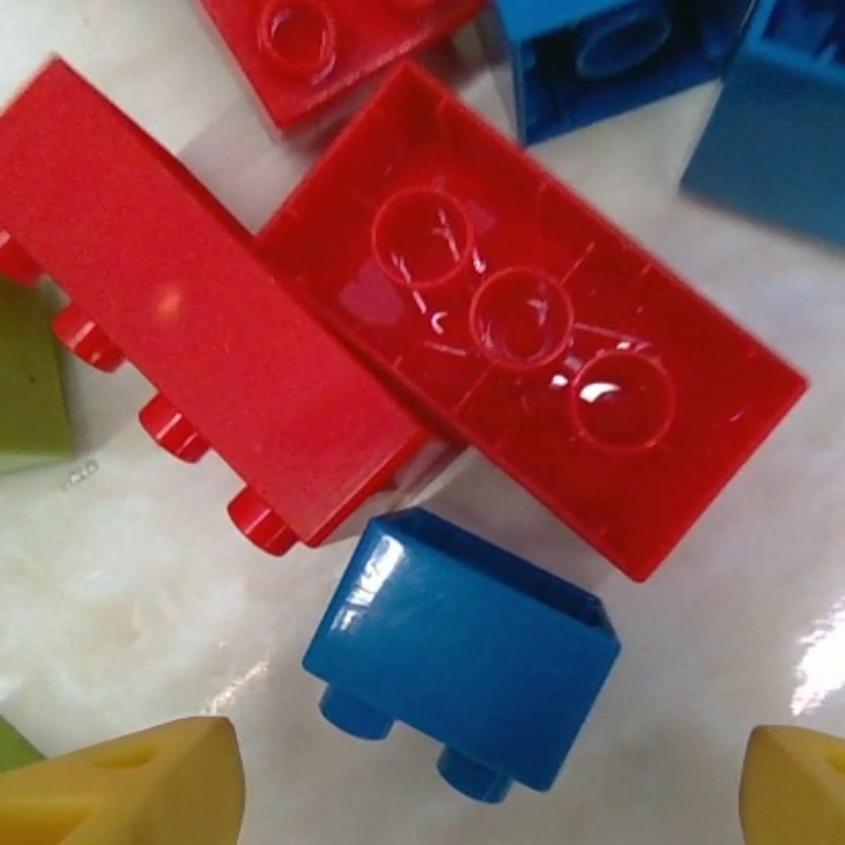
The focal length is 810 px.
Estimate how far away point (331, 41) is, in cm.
9.7
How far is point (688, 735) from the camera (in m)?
0.12
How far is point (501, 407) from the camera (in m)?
0.10
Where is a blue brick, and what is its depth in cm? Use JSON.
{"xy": [594, 45], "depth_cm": 10.0}
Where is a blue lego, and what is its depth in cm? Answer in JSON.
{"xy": [450, 637], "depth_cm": 9.4}
